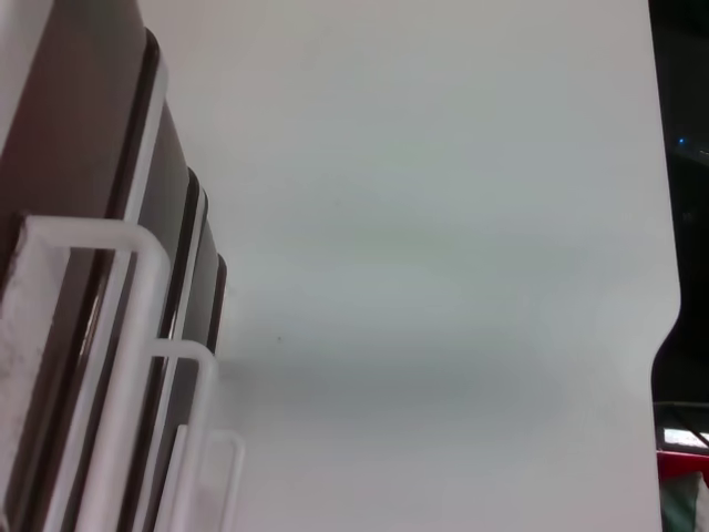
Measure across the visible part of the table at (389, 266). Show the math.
Real span ~ 30.0 cm
Opposite edges: (228, 266), (676, 266)
Span in pixels = 676 - 228 = 448 px
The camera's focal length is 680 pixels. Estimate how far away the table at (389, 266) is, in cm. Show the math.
Depth = focal length * real span / span in pixels = 680 * 30.0 / 448 = 45.5 cm
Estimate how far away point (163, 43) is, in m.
0.50
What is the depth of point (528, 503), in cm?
39.3
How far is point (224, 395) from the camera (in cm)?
40.5
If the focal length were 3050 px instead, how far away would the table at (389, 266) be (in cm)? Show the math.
Depth = focal length * real span / span in pixels = 3050 * 30.0 / 448 = 204.2 cm
